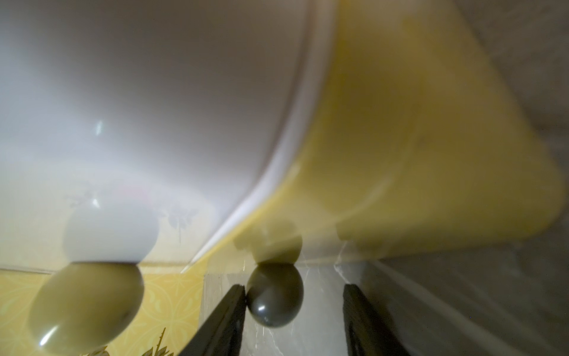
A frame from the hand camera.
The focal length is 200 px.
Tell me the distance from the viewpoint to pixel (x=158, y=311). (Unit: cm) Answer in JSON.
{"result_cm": 53.6}
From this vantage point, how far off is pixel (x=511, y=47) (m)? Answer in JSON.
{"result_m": 0.066}
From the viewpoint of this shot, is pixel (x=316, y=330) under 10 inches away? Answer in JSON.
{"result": true}
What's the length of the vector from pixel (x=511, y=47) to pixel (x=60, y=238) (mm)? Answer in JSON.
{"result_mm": 148}
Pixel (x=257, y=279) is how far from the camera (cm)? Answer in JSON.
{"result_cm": 9.6}
